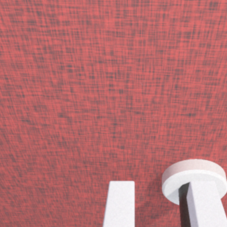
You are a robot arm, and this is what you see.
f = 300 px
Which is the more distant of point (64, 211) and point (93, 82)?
point (64, 211)
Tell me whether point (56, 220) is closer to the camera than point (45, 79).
no
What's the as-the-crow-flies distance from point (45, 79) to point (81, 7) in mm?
95 mm
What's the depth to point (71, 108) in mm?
354 mm
